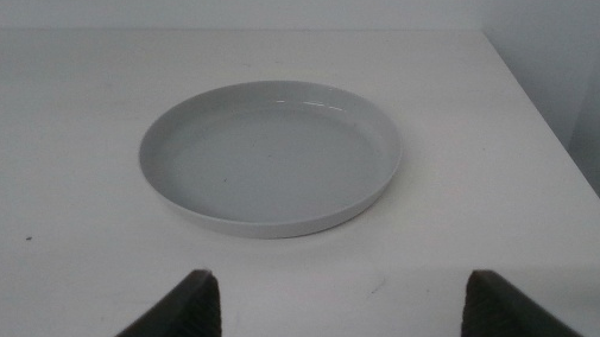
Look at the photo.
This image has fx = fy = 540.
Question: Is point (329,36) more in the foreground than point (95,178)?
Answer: No

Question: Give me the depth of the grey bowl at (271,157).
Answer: 408 millimeters

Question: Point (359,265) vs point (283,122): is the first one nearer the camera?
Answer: Yes

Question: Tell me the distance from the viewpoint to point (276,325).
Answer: 287 millimeters

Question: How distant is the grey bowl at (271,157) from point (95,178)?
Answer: 127 millimeters

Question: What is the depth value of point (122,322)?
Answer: 290 millimeters

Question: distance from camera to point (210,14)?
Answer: 616 millimeters

